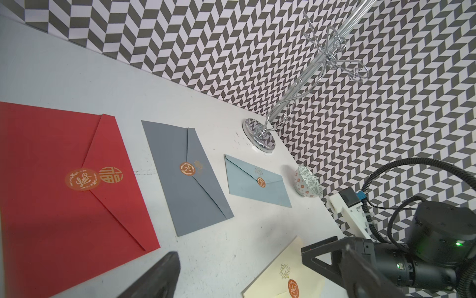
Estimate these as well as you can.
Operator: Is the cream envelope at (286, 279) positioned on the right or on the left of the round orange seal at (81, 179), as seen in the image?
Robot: Right.
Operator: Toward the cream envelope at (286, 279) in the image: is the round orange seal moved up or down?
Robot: Down.
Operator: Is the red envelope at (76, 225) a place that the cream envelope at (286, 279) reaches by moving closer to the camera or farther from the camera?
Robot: Closer.
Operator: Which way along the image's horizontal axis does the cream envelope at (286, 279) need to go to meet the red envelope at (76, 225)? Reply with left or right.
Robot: Left.
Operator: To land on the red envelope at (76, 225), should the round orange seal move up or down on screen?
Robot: Down.
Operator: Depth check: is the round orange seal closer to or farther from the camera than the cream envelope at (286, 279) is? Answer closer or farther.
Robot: Closer.
